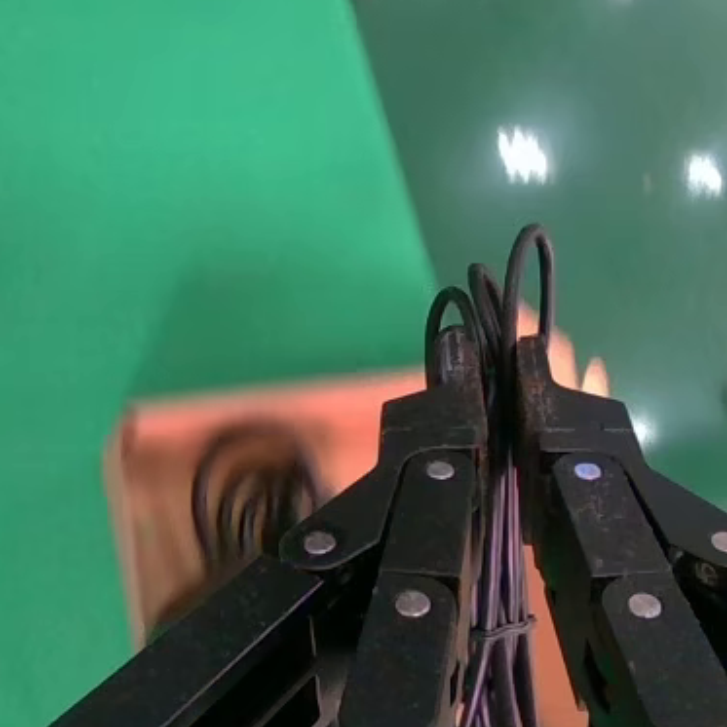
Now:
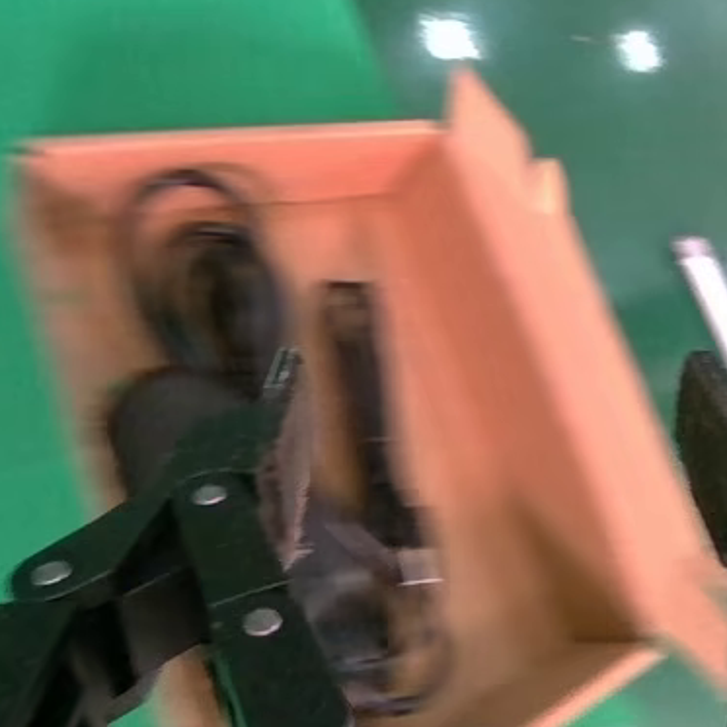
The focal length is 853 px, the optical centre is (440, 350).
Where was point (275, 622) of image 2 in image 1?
on the gripper
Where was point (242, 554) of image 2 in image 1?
on the gripper
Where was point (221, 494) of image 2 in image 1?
on the gripper
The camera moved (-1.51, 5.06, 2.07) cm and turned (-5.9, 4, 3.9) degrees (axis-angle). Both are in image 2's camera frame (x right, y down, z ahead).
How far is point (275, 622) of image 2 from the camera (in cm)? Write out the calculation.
Same point in image 1: it moves with the camera, so can't triangulate
Depth ≈ 8.9 cm
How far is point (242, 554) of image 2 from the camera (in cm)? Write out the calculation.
Same point in image 1: it moves with the camera, so can't triangulate
Depth ≈ 10.0 cm
